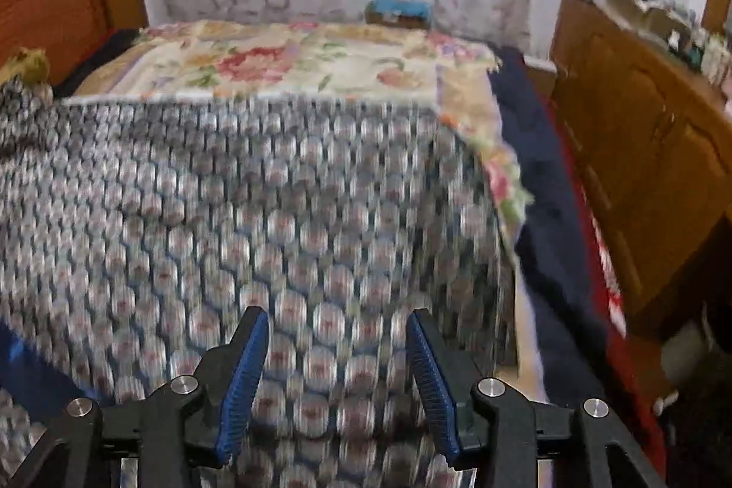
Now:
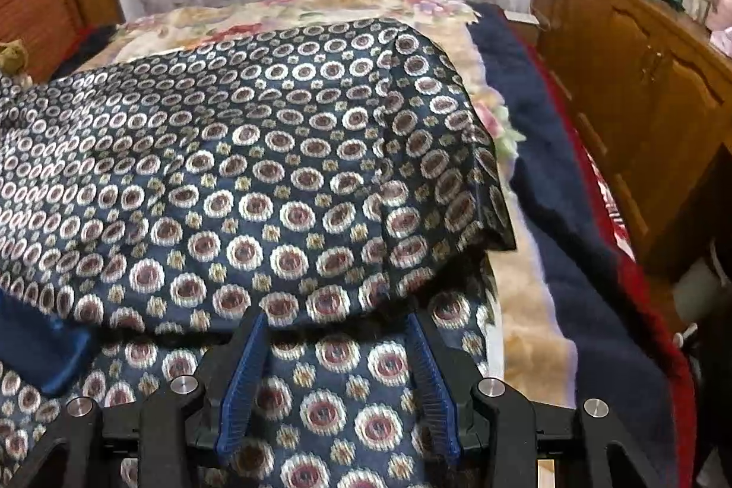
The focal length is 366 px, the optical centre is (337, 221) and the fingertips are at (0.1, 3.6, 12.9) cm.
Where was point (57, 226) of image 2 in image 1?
[85, 286]
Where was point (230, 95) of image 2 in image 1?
[264, 171]
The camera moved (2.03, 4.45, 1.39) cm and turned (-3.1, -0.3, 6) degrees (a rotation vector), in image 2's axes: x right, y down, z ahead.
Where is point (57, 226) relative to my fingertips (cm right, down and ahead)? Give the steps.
Match in image 1: (85, 286)
Lens distortion: too large to triangulate
Estimated depth ≈ 16.3 cm
Right of the camera ≈ -15.9 cm
Down from the camera ≈ 0.3 cm
Offset = (right, down, depth) - fingertips = (-15.9, 0.3, 16.3) - (0.1, 3.6, 12.9) = (-16.0, -3.3, 3.4) cm
Is that point where the fingertips would close? no
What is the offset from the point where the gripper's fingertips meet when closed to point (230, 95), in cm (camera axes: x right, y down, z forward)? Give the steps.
Match in image 1: (264, 171)
Lens distortion: too large to triangulate
Estimated depth ≈ 21.9 cm
Right of the camera ≈ -6.9 cm
Down from the camera ≈ -8.1 cm
Offset = (right, down, depth) - fingertips = (-6.9, -8.1, 21.9) - (0.1, 3.6, 12.9) = (-7.0, -11.7, 9.0) cm
Is that point where the fingertips would close? no
